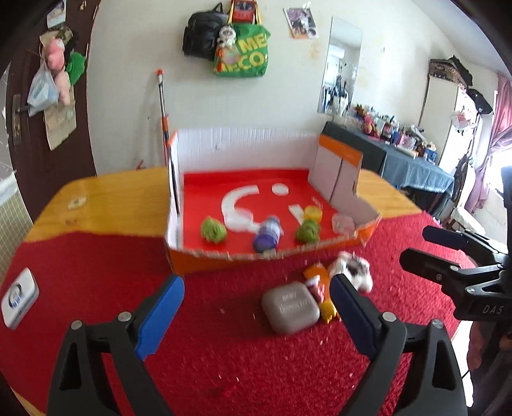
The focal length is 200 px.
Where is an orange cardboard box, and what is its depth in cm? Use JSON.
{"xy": [205, 261], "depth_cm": 18.0}
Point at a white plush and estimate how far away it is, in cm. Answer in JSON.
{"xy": [352, 267], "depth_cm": 21.3}
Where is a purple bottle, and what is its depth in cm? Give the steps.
Location: (268, 236)
Edge pixels: (257, 230), (278, 241)
Size in the image = √((278 - 257)² + (241 - 230)²) = 24 px
True size ≈ 2.6 cm
Depth = focal length × true size / size in the image = 200 × 2.6 / 24 = 21.7 cm
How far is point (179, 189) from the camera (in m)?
0.290
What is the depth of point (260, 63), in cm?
85.4
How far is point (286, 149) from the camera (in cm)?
35.6
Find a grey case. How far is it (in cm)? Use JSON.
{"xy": [290, 308], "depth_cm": 16.3}
